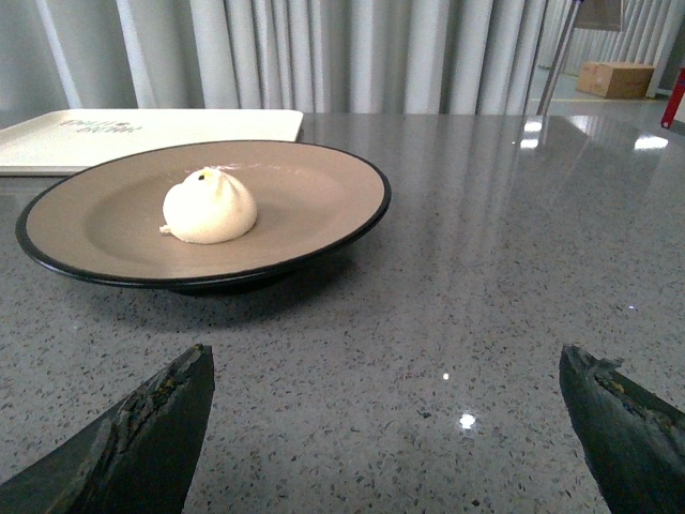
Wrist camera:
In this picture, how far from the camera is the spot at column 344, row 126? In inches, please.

24.1 inches

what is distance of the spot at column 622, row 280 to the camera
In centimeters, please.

27.8 centimeters

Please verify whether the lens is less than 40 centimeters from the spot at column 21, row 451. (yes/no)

yes

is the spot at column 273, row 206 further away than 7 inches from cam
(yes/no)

yes

